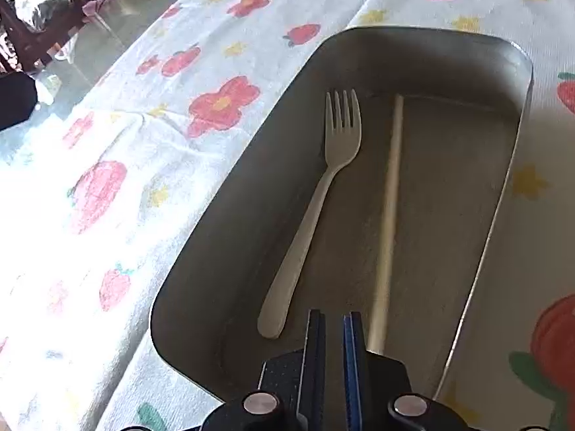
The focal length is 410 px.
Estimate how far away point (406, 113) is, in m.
0.246
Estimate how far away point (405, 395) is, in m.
0.081
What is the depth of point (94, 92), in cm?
43.5
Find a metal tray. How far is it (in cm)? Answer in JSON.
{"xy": [462, 84], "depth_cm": 22.5}
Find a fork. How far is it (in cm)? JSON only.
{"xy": [341, 117], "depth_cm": 24.1}
